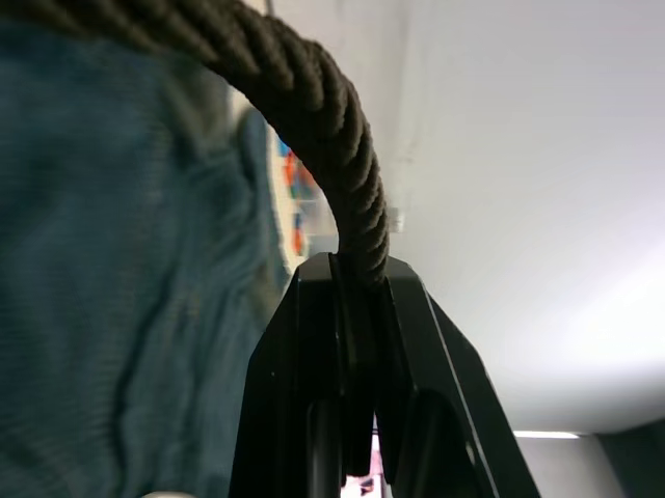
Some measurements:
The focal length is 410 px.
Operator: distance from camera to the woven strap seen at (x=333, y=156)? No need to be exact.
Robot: 7 cm.
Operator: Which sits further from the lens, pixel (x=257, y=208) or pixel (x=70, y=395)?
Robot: Pixel (x=257, y=208).
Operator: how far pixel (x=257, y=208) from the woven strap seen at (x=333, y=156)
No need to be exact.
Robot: 34 cm.
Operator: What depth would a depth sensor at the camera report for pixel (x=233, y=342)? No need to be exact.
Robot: 36 cm.
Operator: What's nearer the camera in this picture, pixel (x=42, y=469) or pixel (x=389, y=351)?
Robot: Pixel (x=389, y=351).
